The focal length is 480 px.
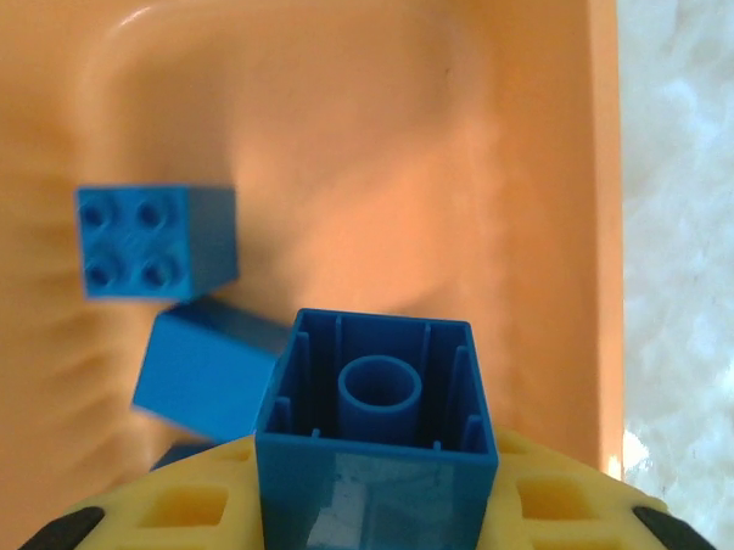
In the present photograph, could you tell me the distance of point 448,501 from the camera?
0.07 metres

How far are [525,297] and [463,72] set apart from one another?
76 mm

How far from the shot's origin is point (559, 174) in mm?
123

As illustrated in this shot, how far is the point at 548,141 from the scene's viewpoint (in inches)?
5.09

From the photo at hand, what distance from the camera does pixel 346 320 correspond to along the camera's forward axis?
0.295 feet

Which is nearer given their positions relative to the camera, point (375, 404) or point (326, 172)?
point (375, 404)

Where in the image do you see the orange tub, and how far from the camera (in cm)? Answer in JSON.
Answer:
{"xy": [342, 123], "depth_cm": 16.0}

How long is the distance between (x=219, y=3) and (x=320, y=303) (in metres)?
0.10

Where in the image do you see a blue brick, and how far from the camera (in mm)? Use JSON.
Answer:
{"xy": [376, 465], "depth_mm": 62}

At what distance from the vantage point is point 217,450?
80 mm

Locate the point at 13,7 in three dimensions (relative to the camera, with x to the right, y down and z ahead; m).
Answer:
(-0.092, -0.070, 0.123)

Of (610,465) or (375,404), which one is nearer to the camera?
(375,404)

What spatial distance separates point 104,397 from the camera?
16.5 centimetres

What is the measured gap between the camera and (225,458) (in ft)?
0.25

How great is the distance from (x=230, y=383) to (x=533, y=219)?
0.10m

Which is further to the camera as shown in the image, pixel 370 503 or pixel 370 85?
pixel 370 85

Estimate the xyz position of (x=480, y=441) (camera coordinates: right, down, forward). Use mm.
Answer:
(16, 24, 69)

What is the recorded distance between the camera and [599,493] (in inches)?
2.57
